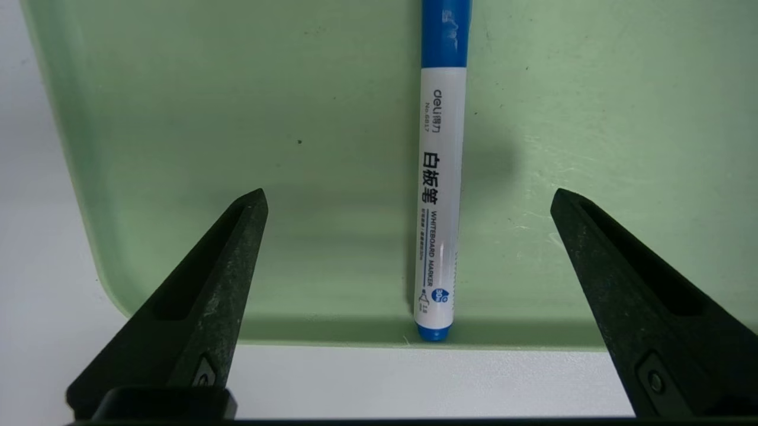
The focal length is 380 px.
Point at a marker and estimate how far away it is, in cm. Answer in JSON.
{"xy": [443, 99], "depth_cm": 13.0}
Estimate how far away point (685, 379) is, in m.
0.067
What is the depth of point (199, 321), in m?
0.073
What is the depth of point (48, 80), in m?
0.146
